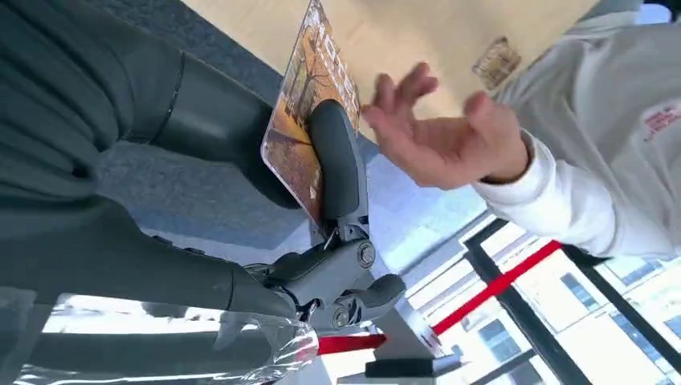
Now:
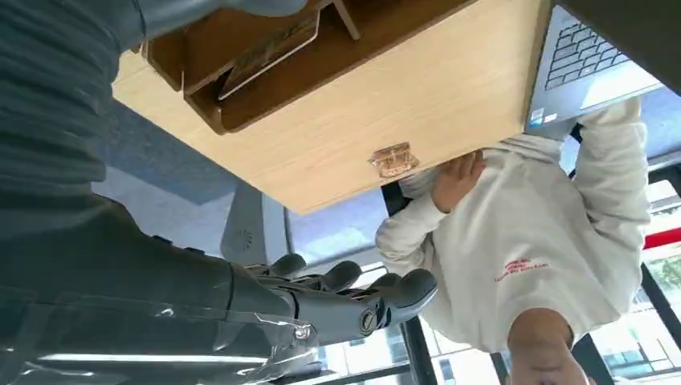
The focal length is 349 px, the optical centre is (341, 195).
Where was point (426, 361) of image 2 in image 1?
[549, 339]
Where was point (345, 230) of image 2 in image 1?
[414, 232]
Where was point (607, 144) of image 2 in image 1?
out of view
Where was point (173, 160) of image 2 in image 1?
[238, 210]
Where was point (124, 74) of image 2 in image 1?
[244, 5]
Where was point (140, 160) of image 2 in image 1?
[210, 221]
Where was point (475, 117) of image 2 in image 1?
out of view
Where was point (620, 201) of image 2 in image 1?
out of view
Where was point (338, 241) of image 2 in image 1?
[410, 246]
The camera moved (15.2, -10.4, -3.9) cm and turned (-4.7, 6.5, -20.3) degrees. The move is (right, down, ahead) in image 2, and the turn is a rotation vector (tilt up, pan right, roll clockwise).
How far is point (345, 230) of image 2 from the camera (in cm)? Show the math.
Match in image 1: (414, 232)
Lens distortion: small
Without the rotation = (414, 232) rotated by (4.7, -6.5, 20.3) degrees = (362, 219)
Disparity in x = 362 - 345 = 17 px
Pixels from centre = 362 - 341 = 21 px
Depth = (focal length * move right - pixels from centre * move ahead) / disparity = (349 * 15.2 - 21 * (-3.9)) / 17 = (5304.8 - (-81.9)) / 17 = 5386.7 / 17 = 316.9 cm
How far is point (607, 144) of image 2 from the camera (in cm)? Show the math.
Match in image 1: out of view, so can't triangulate
Depth ≈ 76.0 cm
